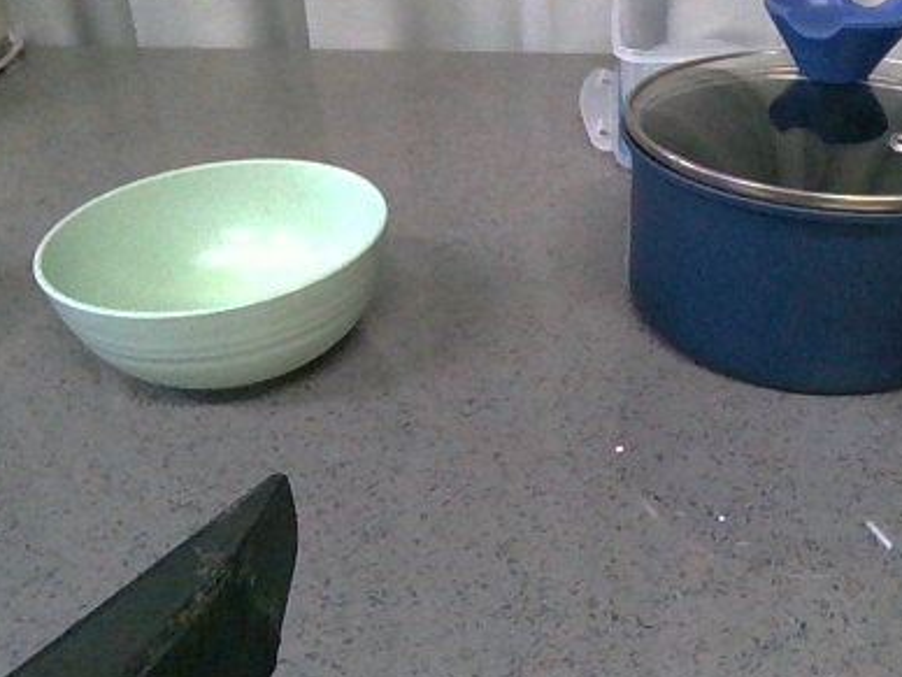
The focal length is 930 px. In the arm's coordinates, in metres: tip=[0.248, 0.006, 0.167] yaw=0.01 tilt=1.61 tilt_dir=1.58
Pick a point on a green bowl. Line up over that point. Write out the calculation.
Green bowl: pixel (215, 275)
Going straight down, the gripper lands: below the picture
Gap right in the picture ≈ -0.182 m
Gap up in the picture ≈ 0.298 m
Picture right, in the arm's axes = (cos(yaw), sin(yaw)) = (cos(0.01), sin(0.01)) = (1.000, 0.010)
Picture up, in the arm's axes = (-sin(yaw), cos(yaw)) = (-0.010, 1.000)
Move = gap right * picture right + gap up * picture up = -0.182 * (1.000, 0.010) + 0.298 * (-0.010, 1.000) = (-0.185, 0.296) m
New position = tip + move = (0.248, 0.006) + (-0.185, 0.296) = (0.063, 0.302) m
Distance to move = sqrt((-0.185)^2 + 0.296^2) = 0.349 m
Lined up already (within 0.02 m)? 0.349 >= 0.02, so no
